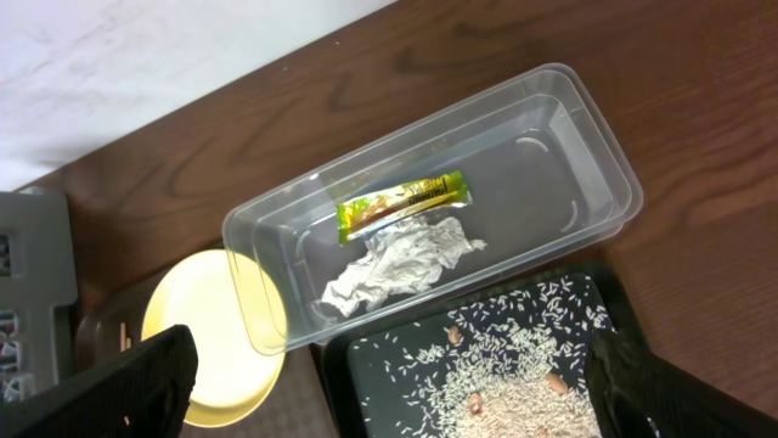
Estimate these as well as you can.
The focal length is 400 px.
Prompt: What lateral offset do the fingertips have to make up to be aligned with the yellow-green foil wrapper? Answer in a sentence.
Response: I need to move sideways to line up with the yellow-green foil wrapper, and the move is 1.0 centimetres left.

Prompt: Compute the distance between the fingertips and the black tray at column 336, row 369. Answer in a sentence.
Response: The distance from the fingertips to the black tray is 33.2 centimetres.

Prompt: How far ahead, along the approach direction, is the yellow-green foil wrapper from the gripper fingers? Answer in a sentence.
Response: Counting only the direction the gripper points, the yellow-green foil wrapper is ahead of the jaw tips by 29.3 centimetres.

